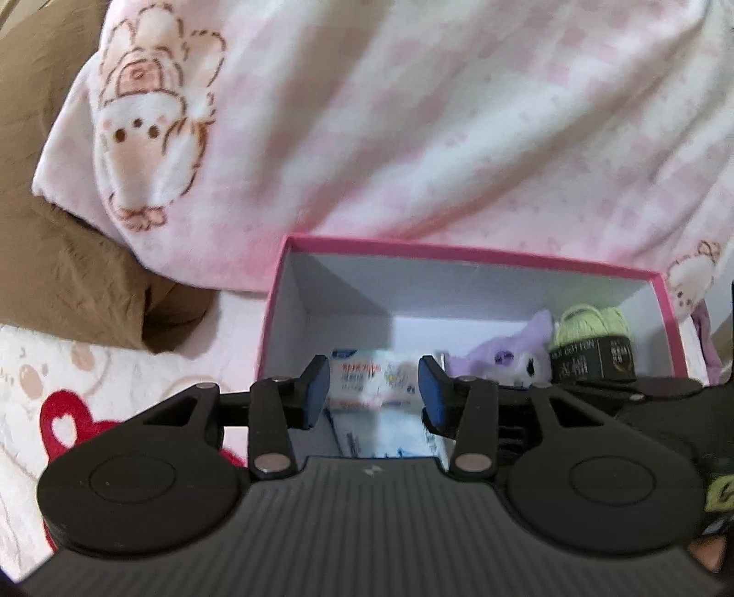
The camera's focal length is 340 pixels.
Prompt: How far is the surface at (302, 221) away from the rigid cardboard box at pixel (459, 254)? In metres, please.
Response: Best guess: 0.096 m.

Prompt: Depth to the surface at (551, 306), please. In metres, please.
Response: Maybe 0.254 m.

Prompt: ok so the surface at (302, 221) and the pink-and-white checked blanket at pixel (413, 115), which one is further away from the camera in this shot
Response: The surface at (302, 221) is more distant.

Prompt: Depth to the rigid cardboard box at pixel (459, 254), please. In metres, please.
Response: About 0.203 m from the camera.

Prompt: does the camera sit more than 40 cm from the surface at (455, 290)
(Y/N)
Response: N

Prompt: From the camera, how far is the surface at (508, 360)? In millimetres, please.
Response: Depth: 238 mm.

